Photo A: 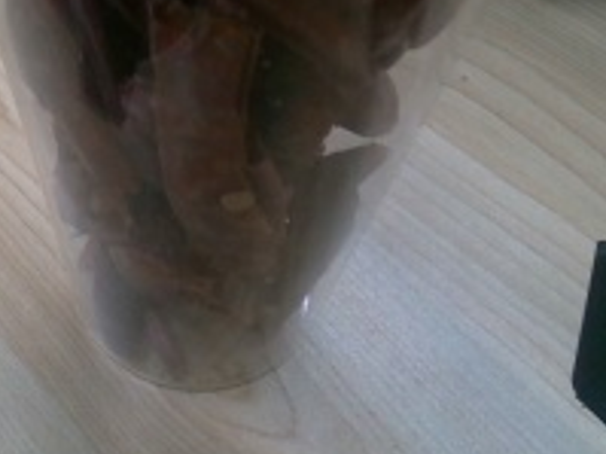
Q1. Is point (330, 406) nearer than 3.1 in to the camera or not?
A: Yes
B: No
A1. B

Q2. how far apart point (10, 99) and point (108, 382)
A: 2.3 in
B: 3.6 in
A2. B

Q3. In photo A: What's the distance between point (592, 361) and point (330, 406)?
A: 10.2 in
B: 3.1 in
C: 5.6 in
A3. B

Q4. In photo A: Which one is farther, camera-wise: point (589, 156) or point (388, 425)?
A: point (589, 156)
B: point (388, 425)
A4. A

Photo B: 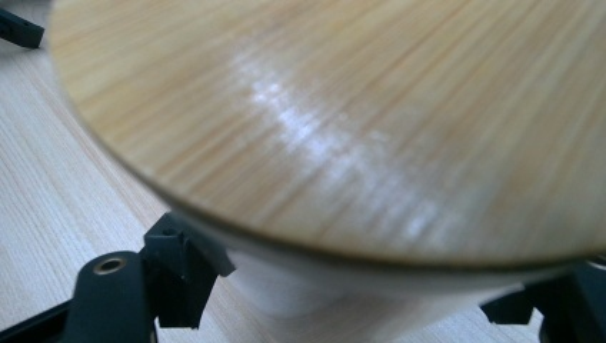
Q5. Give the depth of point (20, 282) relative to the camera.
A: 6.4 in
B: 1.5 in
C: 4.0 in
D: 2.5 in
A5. A

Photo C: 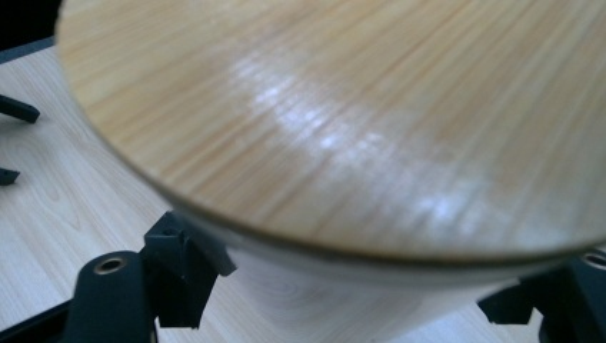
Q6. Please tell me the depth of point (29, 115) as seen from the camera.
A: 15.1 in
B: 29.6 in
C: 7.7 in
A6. A

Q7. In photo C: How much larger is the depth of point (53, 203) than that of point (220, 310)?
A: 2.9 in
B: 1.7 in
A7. B

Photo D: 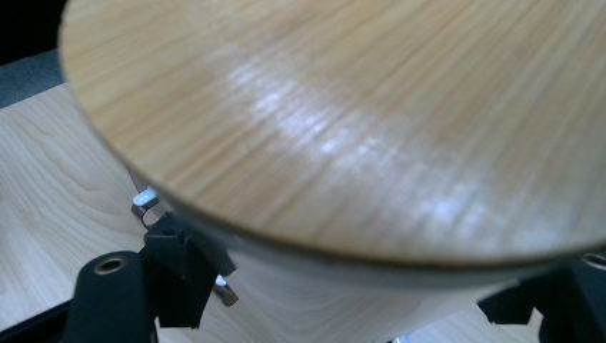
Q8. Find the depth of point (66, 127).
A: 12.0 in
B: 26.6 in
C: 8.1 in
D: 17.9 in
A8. D

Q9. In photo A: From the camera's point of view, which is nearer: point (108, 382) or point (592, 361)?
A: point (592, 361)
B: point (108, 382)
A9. A

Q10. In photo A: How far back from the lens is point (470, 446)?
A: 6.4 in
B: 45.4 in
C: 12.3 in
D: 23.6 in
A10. A

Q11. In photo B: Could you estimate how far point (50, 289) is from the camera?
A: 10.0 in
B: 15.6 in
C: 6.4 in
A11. C

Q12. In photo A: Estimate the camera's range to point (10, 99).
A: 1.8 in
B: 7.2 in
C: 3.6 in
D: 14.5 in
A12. B

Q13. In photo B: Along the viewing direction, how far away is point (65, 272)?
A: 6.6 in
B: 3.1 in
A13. A

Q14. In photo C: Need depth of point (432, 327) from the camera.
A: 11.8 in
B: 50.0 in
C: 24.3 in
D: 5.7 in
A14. A

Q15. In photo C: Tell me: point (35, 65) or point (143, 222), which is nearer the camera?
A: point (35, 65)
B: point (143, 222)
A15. B

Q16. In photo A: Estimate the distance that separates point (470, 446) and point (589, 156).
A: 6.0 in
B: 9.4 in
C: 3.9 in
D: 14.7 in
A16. C

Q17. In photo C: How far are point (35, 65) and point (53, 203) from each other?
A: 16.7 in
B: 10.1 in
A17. B

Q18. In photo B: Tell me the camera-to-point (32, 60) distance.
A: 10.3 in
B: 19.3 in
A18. A

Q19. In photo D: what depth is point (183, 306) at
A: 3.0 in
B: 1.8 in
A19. A

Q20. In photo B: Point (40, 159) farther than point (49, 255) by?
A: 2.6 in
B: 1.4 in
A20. B

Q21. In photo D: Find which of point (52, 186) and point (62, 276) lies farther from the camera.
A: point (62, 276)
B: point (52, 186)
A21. B

